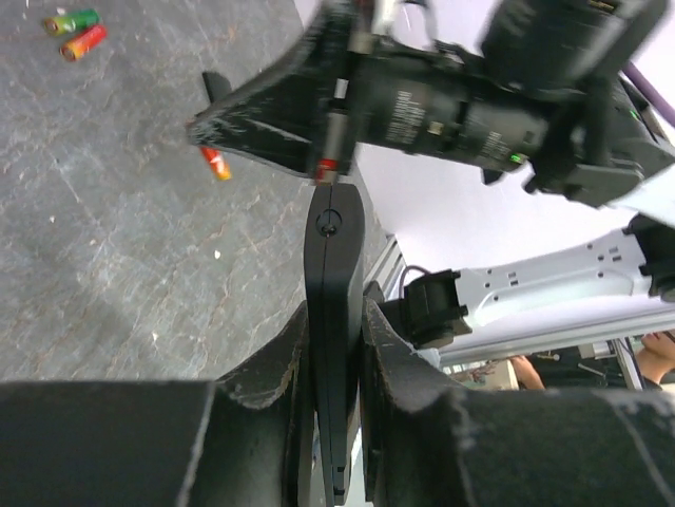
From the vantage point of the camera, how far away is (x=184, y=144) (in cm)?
36.1

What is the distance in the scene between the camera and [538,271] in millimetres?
460

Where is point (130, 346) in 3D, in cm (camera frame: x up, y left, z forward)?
(-5.9, 13.7, 26.3)

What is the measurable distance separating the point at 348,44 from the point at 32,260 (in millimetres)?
204

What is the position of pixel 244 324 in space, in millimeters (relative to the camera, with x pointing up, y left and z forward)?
(-63, 89, 368)

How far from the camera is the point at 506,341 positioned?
86.6 cm

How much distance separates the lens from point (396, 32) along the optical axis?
0.712 metres

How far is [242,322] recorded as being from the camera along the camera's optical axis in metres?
0.366

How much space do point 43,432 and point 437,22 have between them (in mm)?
792

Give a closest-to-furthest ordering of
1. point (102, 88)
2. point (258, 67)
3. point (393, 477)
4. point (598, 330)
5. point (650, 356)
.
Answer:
point (393, 477)
point (102, 88)
point (258, 67)
point (598, 330)
point (650, 356)

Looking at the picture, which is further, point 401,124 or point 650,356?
point 650,356

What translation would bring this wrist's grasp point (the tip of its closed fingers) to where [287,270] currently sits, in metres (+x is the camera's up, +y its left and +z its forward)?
(0.001, 0.060, 0.308)

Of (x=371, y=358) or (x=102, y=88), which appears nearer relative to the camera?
(x=371, y=358)

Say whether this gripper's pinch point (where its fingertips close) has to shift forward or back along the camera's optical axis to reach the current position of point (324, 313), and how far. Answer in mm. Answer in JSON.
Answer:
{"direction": "back", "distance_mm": 55}

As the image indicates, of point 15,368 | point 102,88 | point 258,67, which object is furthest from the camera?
point 258,67

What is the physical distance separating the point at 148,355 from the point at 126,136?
161 mm

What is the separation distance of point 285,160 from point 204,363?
0.169 m

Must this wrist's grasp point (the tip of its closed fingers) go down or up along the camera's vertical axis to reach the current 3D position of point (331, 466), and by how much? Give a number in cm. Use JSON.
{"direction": "down", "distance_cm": 5.5}

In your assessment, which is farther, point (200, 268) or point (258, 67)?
point (258, 67)

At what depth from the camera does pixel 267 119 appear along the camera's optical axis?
241 mm

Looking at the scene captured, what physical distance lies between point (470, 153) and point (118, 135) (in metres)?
0.248

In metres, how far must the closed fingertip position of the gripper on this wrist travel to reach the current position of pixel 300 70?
0.133

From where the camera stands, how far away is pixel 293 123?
0.791ft

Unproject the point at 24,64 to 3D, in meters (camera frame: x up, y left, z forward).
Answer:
(0.116, 0.196, 0.252)

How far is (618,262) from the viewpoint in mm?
421

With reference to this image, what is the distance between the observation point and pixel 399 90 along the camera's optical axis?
0.222m

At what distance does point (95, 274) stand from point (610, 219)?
2.626 ft
